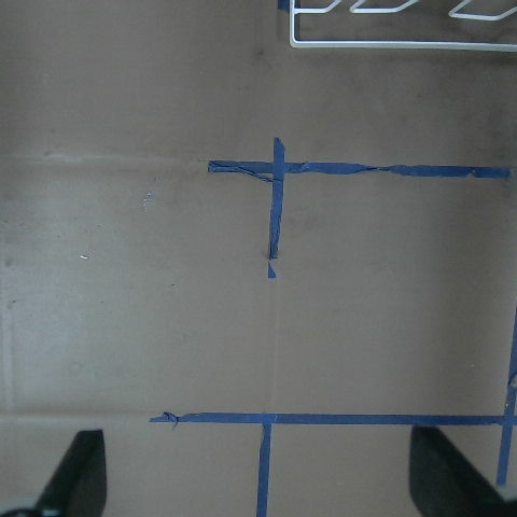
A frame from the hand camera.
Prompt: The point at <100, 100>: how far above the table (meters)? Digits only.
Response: 0.000

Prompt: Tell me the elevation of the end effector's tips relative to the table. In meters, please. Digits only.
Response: 0.311

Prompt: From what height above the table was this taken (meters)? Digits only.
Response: 0.461

